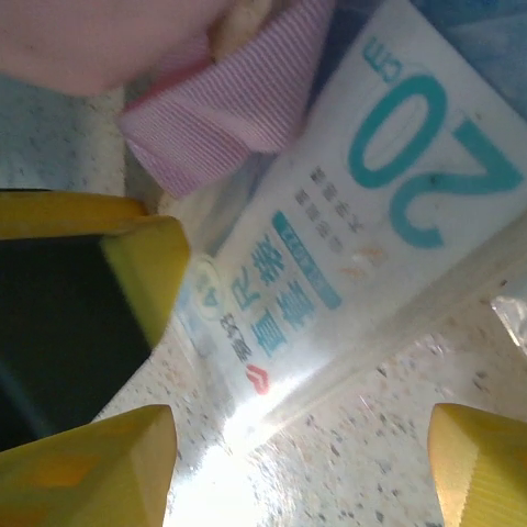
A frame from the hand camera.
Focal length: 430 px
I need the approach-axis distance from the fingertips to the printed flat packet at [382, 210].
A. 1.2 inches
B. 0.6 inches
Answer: A
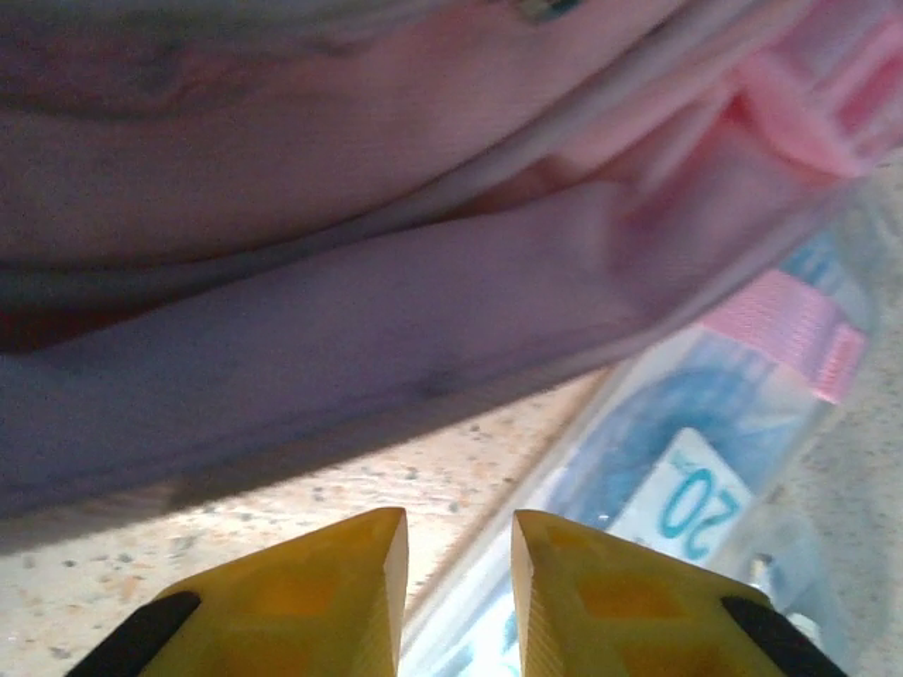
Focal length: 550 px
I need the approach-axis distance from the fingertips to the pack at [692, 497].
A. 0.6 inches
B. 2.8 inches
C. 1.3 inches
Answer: B
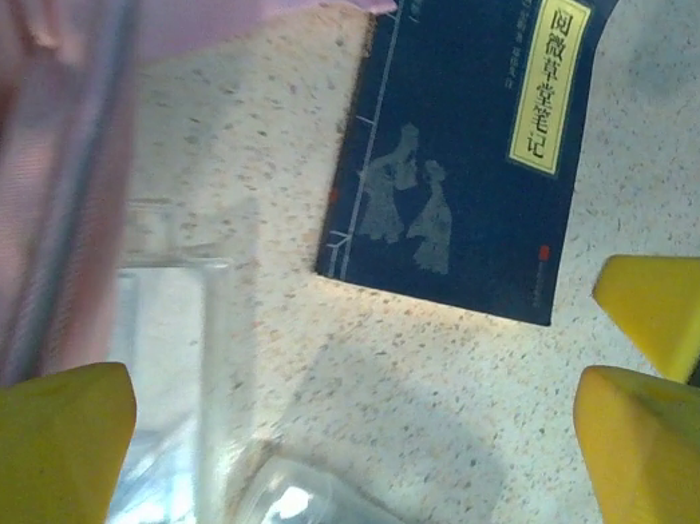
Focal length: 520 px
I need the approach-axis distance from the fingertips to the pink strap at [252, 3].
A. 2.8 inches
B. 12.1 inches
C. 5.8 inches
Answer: C
